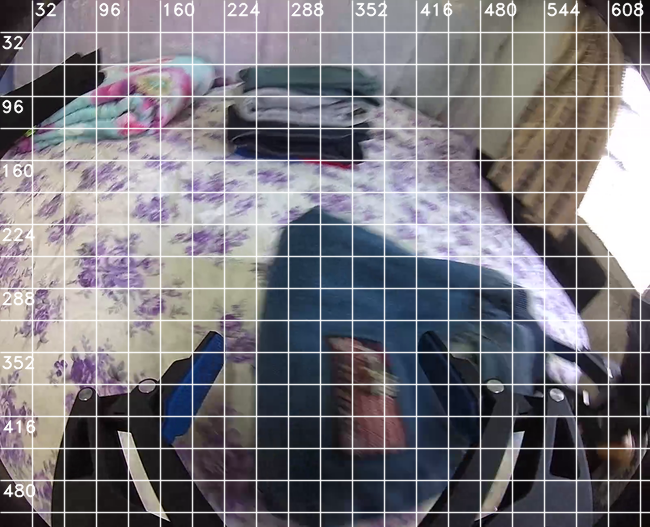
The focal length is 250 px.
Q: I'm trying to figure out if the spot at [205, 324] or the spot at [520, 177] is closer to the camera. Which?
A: the spot at [205, 324]
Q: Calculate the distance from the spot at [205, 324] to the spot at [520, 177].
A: around 90.0 centimeters
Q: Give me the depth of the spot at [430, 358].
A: around 9.8 centimeters
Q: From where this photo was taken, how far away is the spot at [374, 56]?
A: around 57.0 centimeters
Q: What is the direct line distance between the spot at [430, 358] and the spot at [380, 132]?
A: around 72.8 centimeters
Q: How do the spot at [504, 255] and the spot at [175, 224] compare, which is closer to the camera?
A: the spot at [175, 224]
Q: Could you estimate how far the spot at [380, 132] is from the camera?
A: around 66.1 centimeters
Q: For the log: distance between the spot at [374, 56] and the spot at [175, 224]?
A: around 78.8 centimeters
